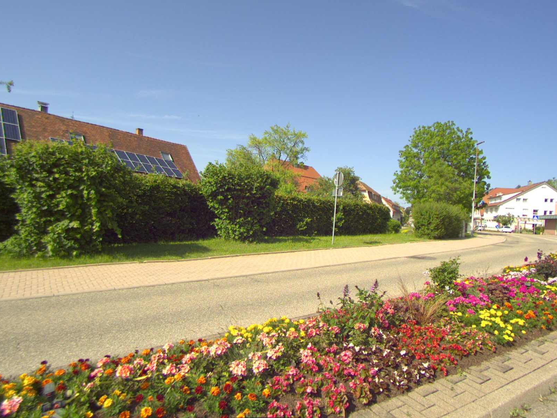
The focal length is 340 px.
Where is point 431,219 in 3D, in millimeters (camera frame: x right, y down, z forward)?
(9062, 639, 20676)

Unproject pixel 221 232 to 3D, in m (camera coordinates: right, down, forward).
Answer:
(-2.21, 0.89, 13.17)

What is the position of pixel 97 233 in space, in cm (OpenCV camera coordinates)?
(-501, 64, 931)

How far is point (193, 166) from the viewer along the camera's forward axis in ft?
122

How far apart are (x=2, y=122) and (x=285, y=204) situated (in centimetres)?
2283

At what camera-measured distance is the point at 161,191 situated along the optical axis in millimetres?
12421

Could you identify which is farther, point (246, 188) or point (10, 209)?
point (246, 188)

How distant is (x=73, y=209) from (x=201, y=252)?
3.72 metres

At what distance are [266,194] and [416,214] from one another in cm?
1188

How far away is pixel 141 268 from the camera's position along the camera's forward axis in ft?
26.9

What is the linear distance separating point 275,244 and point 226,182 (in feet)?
9.33

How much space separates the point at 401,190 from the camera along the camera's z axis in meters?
35.3

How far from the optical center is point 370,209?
2411cm

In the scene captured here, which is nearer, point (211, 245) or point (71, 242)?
point (71, 242)

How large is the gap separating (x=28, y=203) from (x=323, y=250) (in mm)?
9167

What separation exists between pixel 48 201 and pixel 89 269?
6.65 feet

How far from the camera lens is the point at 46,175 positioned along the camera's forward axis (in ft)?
27.0

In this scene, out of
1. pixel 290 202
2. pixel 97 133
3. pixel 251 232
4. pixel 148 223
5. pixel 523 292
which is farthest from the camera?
pixel 97 133

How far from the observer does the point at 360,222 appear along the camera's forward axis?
2337 cm

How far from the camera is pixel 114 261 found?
853cm

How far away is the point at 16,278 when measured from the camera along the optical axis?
6689 mm

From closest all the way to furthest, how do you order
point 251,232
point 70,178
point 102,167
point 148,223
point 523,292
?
point 523,292 → point 70,178 → point 102,167 → point 148,223 → point 251,232

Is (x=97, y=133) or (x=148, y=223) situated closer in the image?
(x=148, y=223)
